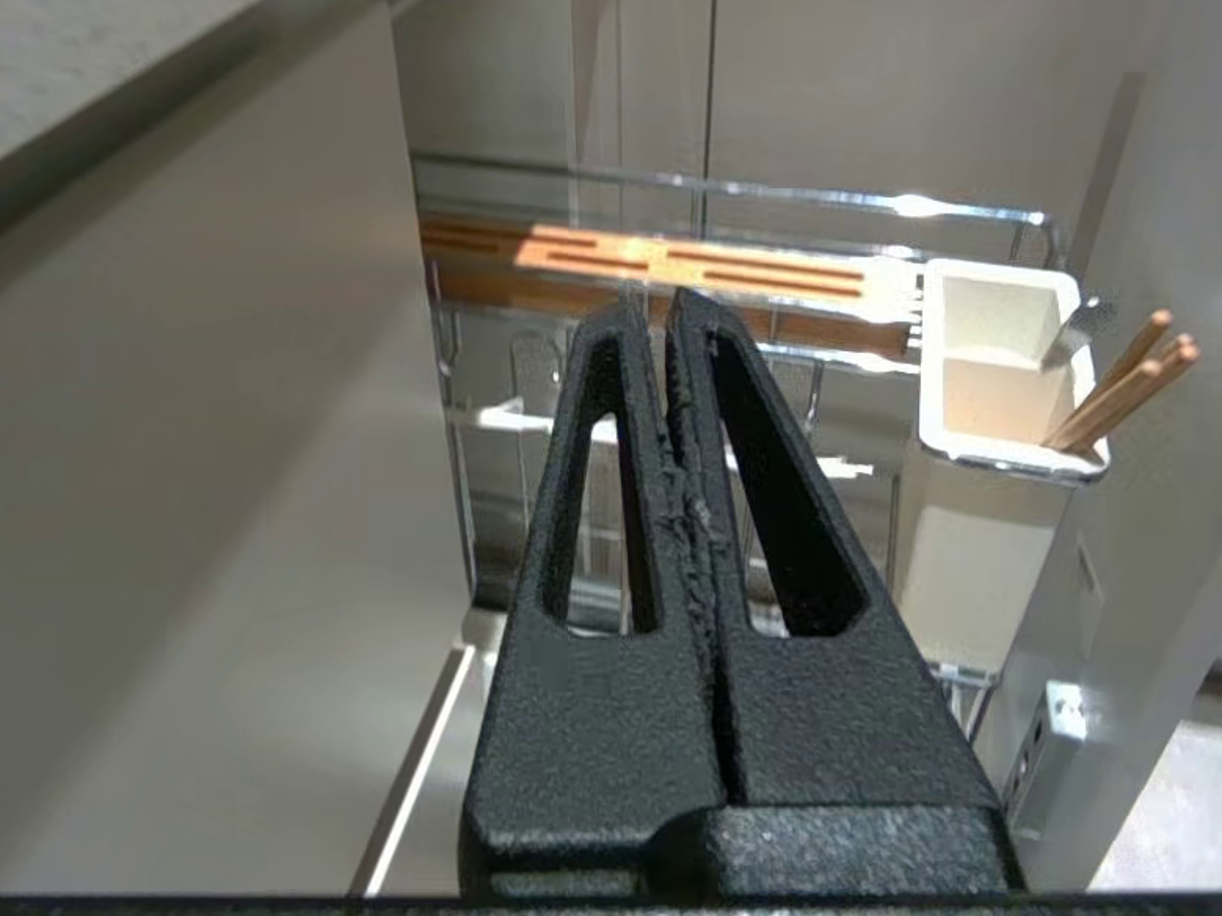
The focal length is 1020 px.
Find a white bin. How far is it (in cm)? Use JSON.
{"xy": [989, 487], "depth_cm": 47.1}
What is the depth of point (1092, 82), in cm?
65.2
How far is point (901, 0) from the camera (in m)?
0.651
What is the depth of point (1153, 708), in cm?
47.5
